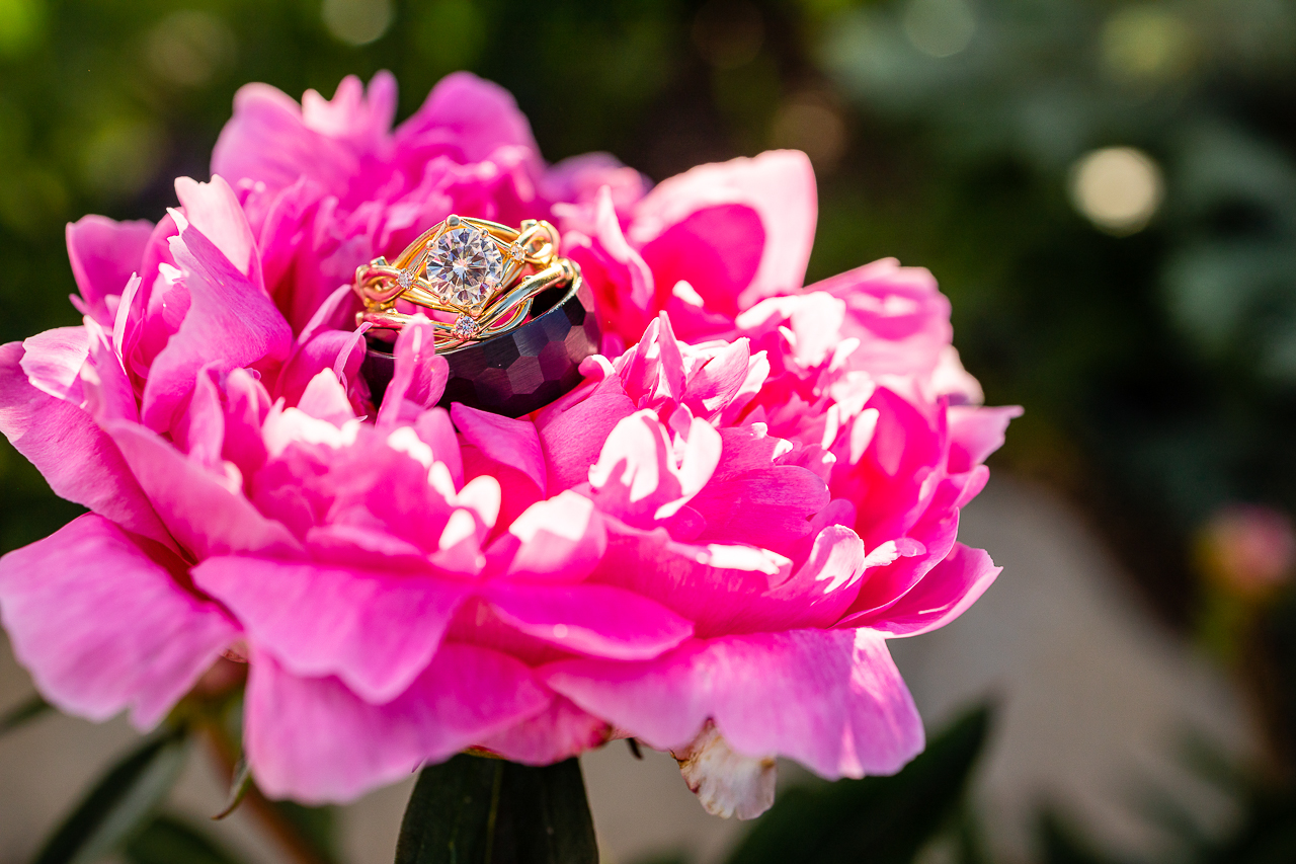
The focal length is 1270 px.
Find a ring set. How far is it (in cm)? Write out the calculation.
Pixel: (485, 312)
Edge pixels: (355, 281), (599, 340)
Span in the image = √((599 − 355)² + (340 − 281)²) = 251 px
True span ≈ 2.4 cm
Depth = focal length × true span / span in the image = 1270 × 2.4 / 251 = 12.1 cm
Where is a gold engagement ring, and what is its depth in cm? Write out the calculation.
Pixel: (464, 278)
Edge pixels: (363, 299), (568, 259)
Span in the image = √((568 − 363)² + (299 − 259)²) = 209 px
True span ≈ 2.0 cm
Depth = focal length × true span / span in the image = 1270 × 2.0 / 209 = 12.2 cm
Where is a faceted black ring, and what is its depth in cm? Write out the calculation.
Pixel: (513, 359)
Edge pixels: (371, 397), (599, 332)
Span in the image = √((599 − 371)² + (397 − 332)²) = 237 px
True span ≈ 2.2 cm
Depth = focal length × true span / span in the image = 1270 × 2.2 / 237 = 11.8 cm
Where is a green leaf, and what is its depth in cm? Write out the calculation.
Pixel: (498, 816)
Edge pixels: (405, 816), (588, 813)
Span in the image = √((588 − 405)² + (816 − 813)²) = 183 px
True span ≈ 1.7 cm
Depth = focal length × true span / span in the image = 1270 × 1.7 / 183 = 11.8 cm
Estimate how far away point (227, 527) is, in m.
0.094
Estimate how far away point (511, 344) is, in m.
0.117
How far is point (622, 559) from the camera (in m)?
0.099
